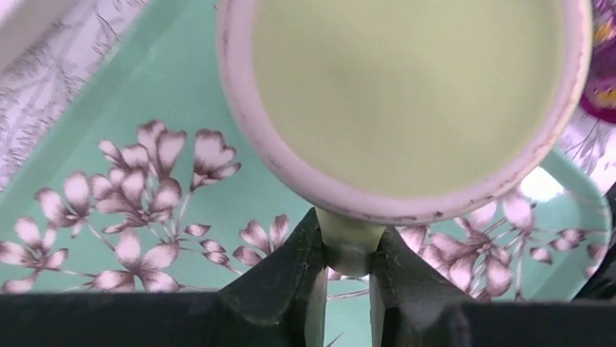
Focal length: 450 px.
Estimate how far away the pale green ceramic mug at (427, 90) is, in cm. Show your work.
Actual size ≈ 5.8 cm
Endpoints: (224, 90), (580, 90)
Size in pixels = 580 − 224 = 356 px
Distance = focal length × actual size ÷ size in pixels = 450 × 5.8 ÷ 356 = 7.3 cm
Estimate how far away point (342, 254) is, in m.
0.117
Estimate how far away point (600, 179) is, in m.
0.297
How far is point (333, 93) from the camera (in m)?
0.072
